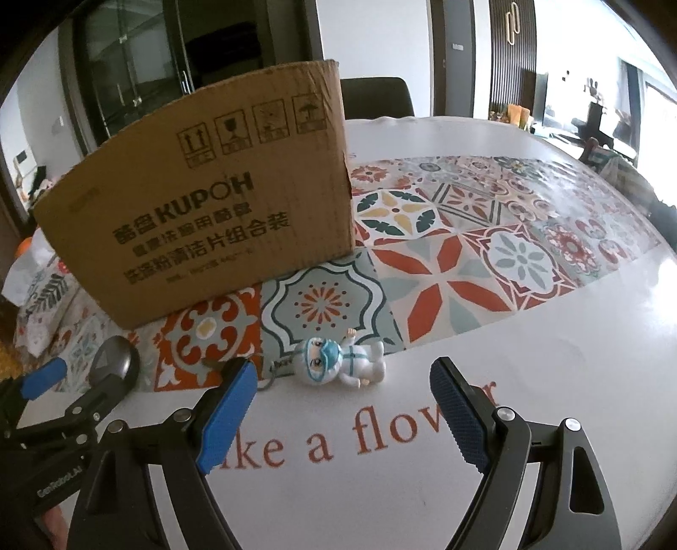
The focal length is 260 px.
The spot at [456, 83]: how much farther than the spot at [287, 308], in mm? Roughly is fine. Write numbers in words. Two thousand one hundred twenty-three millimetres.
The spot at [309, 314]: how much farther than the spot at [203, 413], in mm? Roughly is fine. Write numbers in words. One hundred eleven millimetres.
Distance of the spot at [401, 504] from the lens, in mm? Roughly is fine. Write numbers in words. Ninety-eight millimetres.
Estimate depth: the spot at [553, 365]. I need it in mm. Roughly is fine. Write numbers in words. One hundred thirty-two millimetres.
